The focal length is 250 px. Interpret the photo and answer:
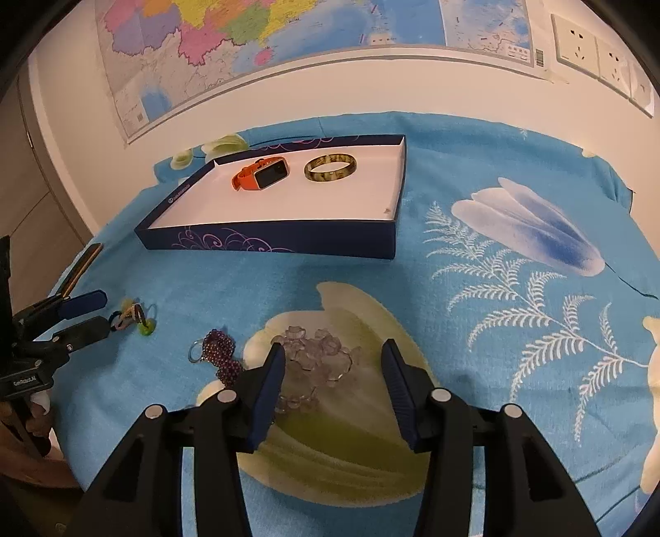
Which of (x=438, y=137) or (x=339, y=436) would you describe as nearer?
(x=339, y=436)

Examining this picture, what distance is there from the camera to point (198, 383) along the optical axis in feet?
0.432

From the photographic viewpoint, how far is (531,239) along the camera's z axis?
6.10 inches

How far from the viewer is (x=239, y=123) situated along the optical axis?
0.381 metres

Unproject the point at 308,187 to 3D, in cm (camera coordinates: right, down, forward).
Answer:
(-2.5, -10.5, 25.7)

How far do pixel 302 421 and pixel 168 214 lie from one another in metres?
0.312

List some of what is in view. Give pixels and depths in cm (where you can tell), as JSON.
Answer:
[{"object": "purple beaded bracelet", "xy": [224, 355]}, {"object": "dark blue tray", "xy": [268, 238], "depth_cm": 18.5}, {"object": "orange watch band", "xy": [260, 175]}, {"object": "blue flowered cloth", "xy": [495, 289], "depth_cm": 13.6}, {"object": "brown-green bangle", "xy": [330, 168]}, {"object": "clear crystal bracelet", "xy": [317, 359]}]

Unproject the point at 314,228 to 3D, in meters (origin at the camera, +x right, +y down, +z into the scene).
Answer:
(-0.011, -0.038, 0.165)

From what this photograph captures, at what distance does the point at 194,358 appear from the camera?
0.473ft

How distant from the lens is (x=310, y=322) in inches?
5.81

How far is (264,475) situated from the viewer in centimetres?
9.2

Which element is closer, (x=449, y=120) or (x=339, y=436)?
(x=339, y=436)

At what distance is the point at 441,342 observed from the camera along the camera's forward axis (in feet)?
0.401

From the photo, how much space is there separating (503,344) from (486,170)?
8.80 inches

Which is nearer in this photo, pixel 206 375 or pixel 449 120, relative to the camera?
pixel 206 375

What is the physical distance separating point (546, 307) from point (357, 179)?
0.214 meters

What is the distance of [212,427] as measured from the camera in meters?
0.060

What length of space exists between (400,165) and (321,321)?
0.211 metres
